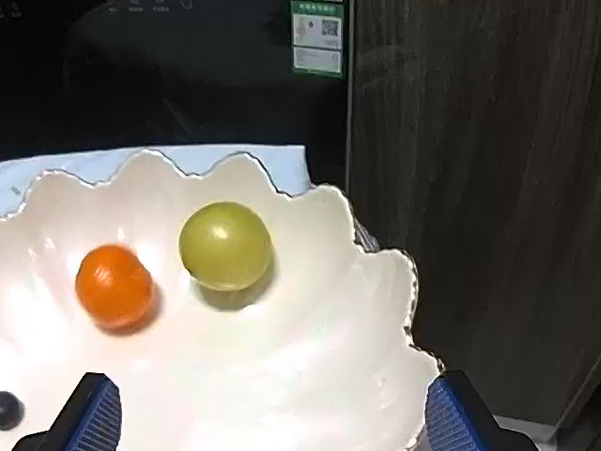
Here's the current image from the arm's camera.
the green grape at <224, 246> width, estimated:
5 centimetres.
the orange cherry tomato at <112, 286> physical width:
5 centimetres.
